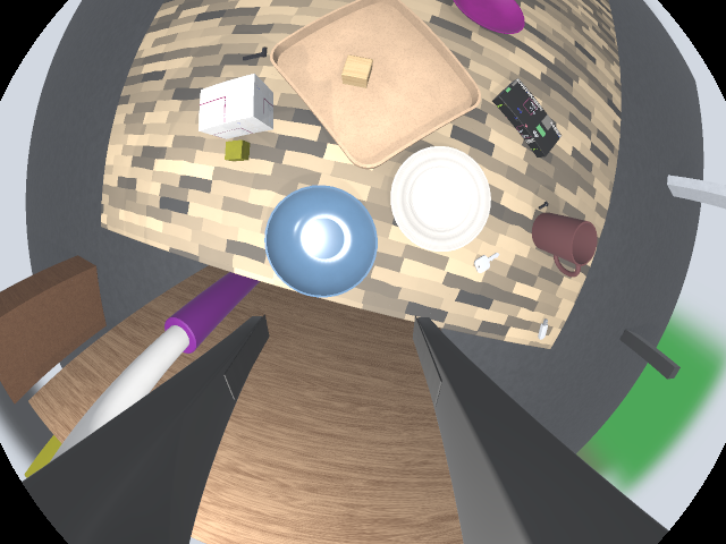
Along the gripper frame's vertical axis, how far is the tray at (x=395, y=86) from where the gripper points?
Up 22.6 centimetres
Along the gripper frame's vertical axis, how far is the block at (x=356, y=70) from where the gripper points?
Up 23.5 centimetres
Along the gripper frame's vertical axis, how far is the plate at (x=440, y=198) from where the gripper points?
Up 5.1 centimetres
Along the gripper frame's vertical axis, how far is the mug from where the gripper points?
Up 1.5 centimetres
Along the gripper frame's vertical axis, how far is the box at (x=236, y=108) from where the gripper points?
Up 17.9 centimetres
